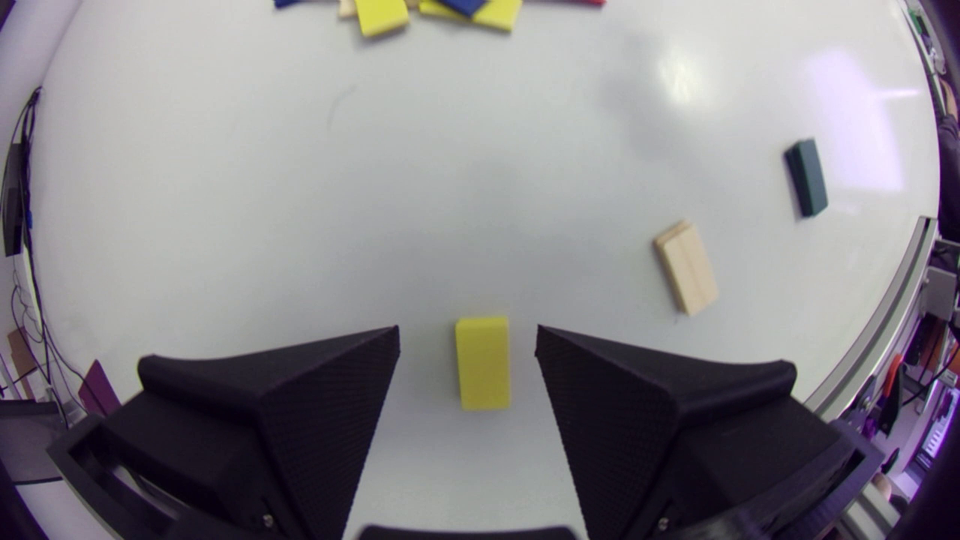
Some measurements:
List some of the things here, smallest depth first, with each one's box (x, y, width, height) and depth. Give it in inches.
1. light wooden block: [654, 220, 64, 96], 4.9 in
2. yellow block: [455, 317, 56, 93], 5.3 in

